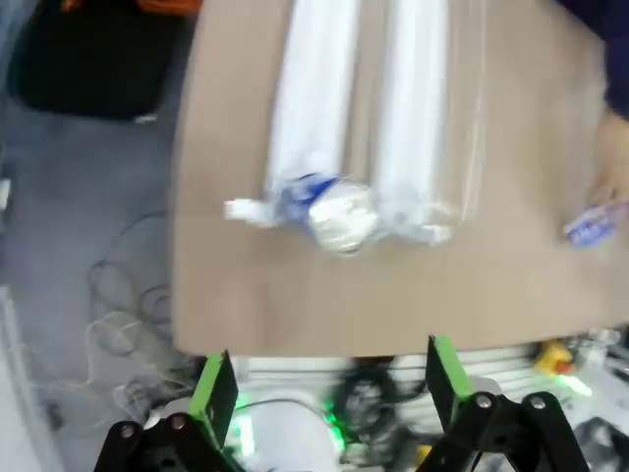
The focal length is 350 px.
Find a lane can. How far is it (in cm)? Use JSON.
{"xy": [334, 208], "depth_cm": 22.3}
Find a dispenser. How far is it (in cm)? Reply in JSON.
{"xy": [313, 88], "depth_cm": 33.1}
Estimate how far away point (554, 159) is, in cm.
44.9
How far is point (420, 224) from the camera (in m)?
0.39
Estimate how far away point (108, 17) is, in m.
0.62
